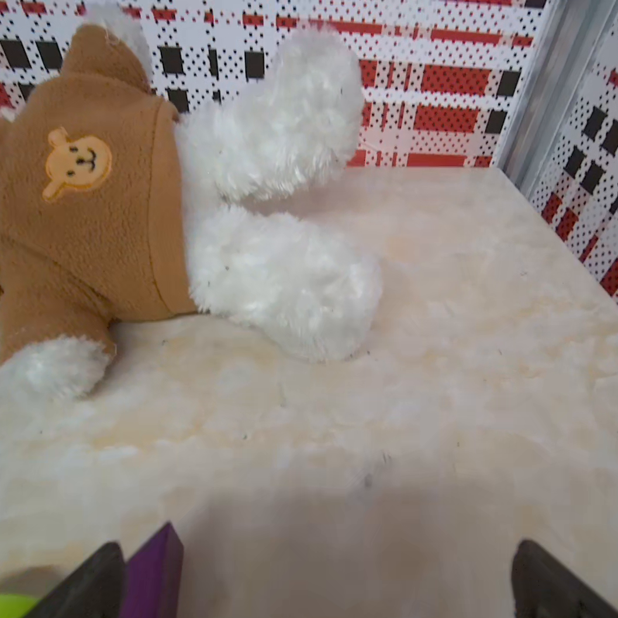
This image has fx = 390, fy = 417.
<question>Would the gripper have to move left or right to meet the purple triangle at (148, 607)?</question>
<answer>left</answer>
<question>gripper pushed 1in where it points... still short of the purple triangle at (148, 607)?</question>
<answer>no</answer>
